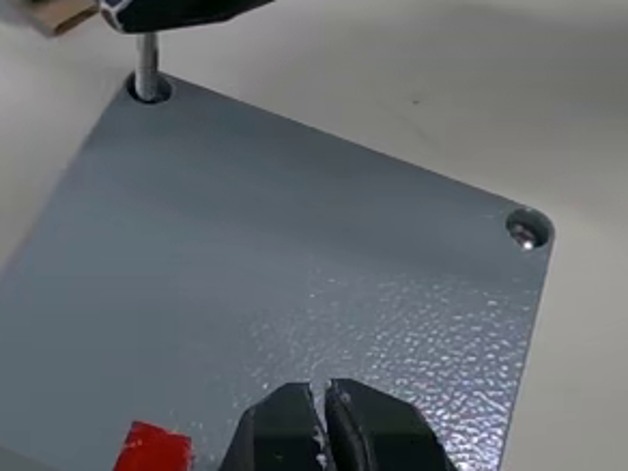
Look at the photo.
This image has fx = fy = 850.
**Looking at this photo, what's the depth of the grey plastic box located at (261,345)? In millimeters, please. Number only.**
113

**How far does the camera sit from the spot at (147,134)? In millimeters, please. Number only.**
135

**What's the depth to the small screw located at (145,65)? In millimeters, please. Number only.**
135

